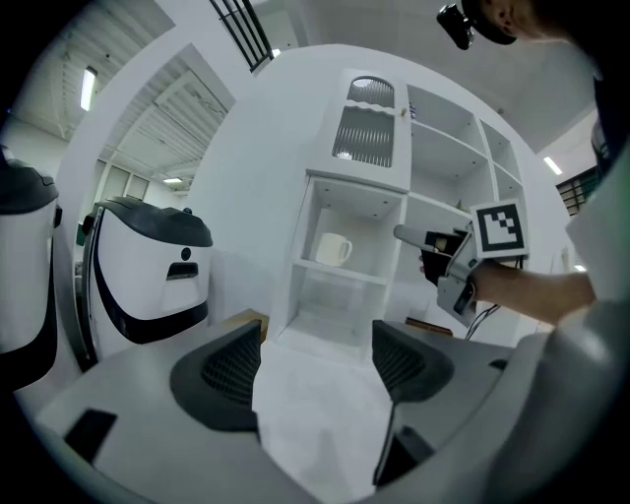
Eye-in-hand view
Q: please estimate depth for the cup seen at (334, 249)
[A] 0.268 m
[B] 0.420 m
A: B
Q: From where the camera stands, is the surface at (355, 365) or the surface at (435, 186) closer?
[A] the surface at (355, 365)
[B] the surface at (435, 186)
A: A
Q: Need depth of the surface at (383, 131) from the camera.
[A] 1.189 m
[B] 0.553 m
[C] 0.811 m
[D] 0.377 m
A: D
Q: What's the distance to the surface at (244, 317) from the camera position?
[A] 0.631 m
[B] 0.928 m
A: A
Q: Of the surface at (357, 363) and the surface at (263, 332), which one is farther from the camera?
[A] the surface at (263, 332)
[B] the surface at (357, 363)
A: A
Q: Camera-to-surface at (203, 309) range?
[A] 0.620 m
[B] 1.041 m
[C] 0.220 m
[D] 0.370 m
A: A
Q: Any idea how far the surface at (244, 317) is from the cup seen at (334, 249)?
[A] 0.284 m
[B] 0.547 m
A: B
